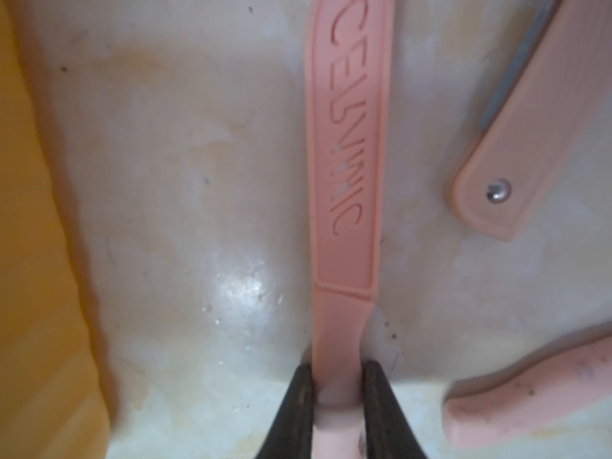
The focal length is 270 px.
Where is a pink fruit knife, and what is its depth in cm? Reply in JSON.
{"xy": [347, 55], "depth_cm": 6.4}
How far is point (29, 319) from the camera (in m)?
0.07
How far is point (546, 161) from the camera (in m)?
0.07
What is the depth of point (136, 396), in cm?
10.1
